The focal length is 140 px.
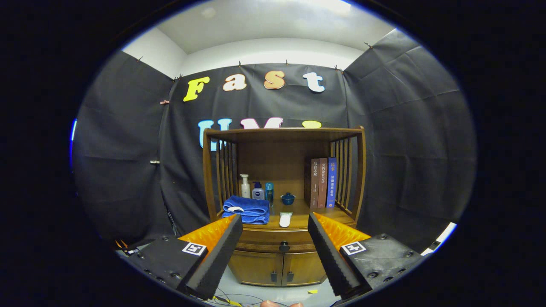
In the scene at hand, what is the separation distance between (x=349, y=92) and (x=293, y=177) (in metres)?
1.225

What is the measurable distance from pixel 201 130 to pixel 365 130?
4.796ft

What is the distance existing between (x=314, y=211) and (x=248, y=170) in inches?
17.39

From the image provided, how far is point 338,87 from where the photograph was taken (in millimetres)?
1218

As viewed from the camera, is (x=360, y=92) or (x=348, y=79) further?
(x=348, y=79)

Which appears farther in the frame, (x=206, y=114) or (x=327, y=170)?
(x=206, y=114)

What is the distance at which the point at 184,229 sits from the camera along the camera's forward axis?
1031 millimetres

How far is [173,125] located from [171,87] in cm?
70.7

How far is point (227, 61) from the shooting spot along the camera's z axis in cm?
125.4

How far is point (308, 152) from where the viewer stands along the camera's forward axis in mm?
777

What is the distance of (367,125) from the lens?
3.259 ft

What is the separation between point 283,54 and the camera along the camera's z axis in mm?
1279

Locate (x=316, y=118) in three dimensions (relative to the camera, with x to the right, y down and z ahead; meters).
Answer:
(0.356, -0.417, 1.161)

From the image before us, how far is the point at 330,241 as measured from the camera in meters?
0.079

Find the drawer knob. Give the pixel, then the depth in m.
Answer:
(284,246), 0.397 m

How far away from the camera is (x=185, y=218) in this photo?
1.067m

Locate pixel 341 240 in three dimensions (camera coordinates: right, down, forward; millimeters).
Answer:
(49, 69, 79)

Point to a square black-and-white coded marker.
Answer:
(194, 248)

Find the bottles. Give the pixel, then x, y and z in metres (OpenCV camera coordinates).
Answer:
(257, 190), at (-0.097, 0.182, 0.680)

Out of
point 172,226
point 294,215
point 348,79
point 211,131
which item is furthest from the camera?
point 348,79
